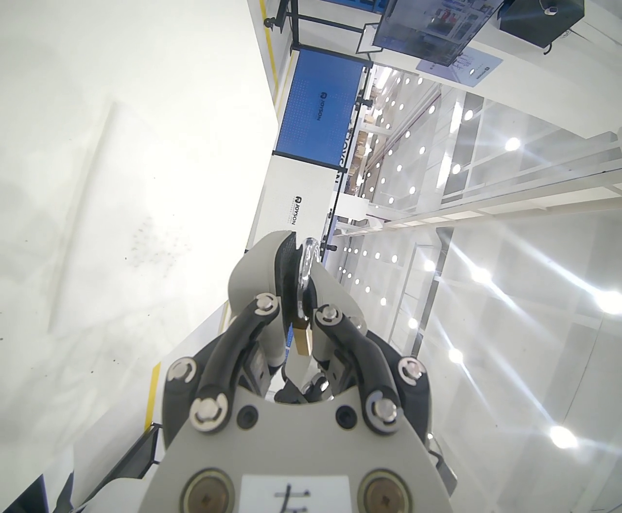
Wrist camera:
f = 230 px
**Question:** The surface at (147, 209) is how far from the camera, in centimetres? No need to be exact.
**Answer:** ~25 centimetres

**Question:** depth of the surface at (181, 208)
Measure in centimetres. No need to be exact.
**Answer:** ~32 centimetres

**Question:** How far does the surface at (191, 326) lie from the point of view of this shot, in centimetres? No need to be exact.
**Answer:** ~51 centimetres

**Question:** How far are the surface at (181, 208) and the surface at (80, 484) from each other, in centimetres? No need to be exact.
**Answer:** ~187 centimetres

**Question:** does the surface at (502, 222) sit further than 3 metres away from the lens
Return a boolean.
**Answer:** true

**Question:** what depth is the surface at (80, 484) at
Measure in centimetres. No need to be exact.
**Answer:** ~110 centimetres

